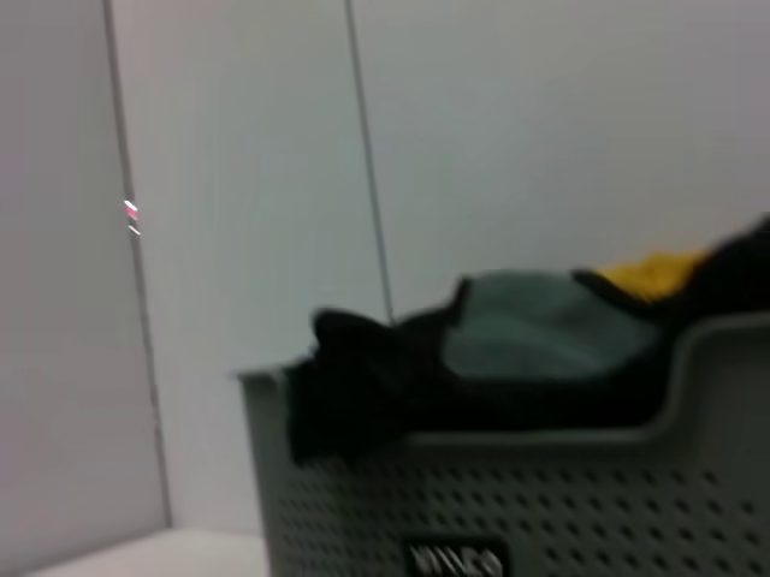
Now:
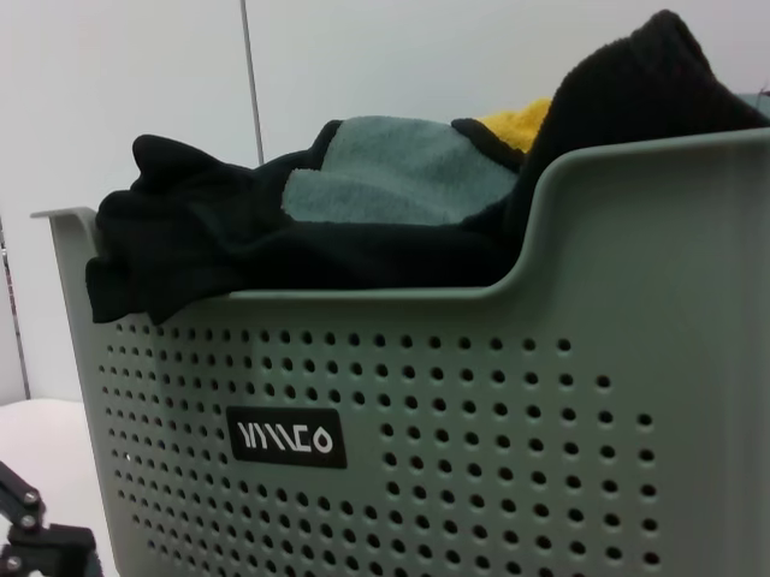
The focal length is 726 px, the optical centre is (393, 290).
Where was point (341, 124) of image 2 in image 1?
[472, 281]
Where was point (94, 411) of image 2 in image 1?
[273, 541]
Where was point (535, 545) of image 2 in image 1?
out of view
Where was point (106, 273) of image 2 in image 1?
[304, 425]
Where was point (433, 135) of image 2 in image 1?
[555, 286]
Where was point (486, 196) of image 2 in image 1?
[611, 340]
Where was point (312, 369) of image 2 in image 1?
[479, 501]
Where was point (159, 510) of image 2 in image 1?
out of view
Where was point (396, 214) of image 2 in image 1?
[539, 363]
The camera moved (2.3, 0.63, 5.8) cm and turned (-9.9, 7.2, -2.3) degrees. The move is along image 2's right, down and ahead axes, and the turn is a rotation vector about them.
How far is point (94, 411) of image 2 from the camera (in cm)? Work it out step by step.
Match in image 1: (273, 541)
Lens distortion: small
Corrected for the turn = (273, 541) rotated by (9.9, -7.2, 2.3) degrees = (176, 406)
Parallax in x = 176 − 94 = 82 px
Pixels from centre = 176 − 393 = -217 px
Depth = (focal length × move right − pixels from centre × move ahead) ÷ parallax = (726 × 2.3 − (-217) × 5.8) ÷ 82 = (1669.8 − (-1258.6)) ÷ 82 = 2928.4 ÷ 82 = 35.7 cm
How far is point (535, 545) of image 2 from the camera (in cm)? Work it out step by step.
Match in image 1: out of view, so can't triangulate
Depth ≈ 22.4 cm
